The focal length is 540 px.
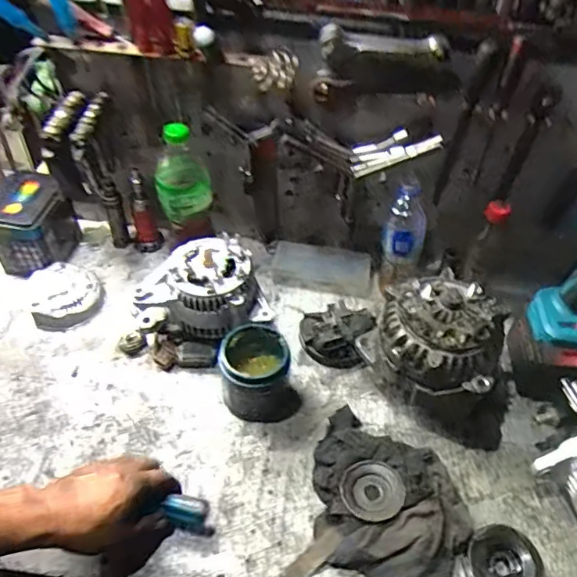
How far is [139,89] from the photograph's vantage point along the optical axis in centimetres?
79.8

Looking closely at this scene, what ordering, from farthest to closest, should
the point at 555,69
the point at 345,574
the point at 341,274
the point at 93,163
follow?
1. the point at 341,274
2. the point at 93,163
3. the point at 555,69
4. the point at 345,574

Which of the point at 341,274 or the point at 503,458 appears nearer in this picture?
the point at 503,458

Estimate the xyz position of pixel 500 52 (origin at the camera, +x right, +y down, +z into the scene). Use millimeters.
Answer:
(265, -295, 674)

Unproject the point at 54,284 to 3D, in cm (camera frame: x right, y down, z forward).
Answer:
(-37.0, -0.7, 85.2)

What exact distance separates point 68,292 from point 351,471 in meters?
0.498

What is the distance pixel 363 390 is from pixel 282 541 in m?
0.238

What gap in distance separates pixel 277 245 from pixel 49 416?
0.441m

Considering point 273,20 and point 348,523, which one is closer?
point 348,523

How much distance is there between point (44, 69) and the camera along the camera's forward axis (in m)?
1.021

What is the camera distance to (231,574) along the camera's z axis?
0.605 metres

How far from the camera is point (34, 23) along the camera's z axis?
0.675 meters

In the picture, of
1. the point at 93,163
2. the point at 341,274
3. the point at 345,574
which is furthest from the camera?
the point at 341,274

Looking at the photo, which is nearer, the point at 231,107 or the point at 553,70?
the point at 553,70

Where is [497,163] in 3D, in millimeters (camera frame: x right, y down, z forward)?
(304, -182, 783)

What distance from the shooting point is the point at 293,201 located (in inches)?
35.44

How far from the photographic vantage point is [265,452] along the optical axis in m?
0.703

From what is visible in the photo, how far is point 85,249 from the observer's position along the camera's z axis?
0.925 meters

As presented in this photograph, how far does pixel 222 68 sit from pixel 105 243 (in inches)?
14.70

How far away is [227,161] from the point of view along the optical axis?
828mm

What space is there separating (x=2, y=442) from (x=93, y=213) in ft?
1.418

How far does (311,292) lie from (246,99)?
0.318 metres

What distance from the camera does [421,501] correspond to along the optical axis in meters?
0.635
